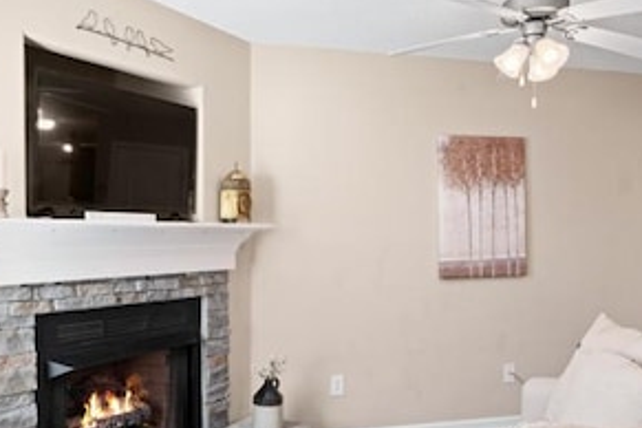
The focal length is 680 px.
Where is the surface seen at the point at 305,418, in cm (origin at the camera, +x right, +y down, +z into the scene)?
(-9, 122, 402)

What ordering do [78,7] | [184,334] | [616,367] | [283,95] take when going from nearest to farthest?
[616,367], [78,7], [184,334], [283,95]

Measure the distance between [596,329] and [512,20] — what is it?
138 cm

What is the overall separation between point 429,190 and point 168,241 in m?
1.78

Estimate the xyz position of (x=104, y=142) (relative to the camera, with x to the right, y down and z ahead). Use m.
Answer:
(-0.93, -0.30, 2.96)

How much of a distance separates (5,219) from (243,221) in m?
1.48

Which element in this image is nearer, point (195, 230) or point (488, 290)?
point (195, 230)

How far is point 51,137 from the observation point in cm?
274

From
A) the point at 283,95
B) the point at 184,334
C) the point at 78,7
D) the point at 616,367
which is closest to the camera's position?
the point at 616,367

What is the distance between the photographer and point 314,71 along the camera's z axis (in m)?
4.10

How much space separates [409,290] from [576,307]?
1205 millimetres

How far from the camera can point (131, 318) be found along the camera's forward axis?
3.13 m

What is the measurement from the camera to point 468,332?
14.2 feet

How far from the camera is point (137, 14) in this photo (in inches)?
127

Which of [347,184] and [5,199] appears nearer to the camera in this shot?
[5,199]

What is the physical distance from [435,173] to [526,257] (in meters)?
0.83

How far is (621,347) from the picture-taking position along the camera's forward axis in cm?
266

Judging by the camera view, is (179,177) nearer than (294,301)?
Yes

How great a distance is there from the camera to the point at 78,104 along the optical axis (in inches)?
112

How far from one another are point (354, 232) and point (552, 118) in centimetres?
157

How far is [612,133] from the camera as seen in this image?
4.65m

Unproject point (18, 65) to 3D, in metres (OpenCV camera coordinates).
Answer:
(-1.14, -0.56, 2.61)

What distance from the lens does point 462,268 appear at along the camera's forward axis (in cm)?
431
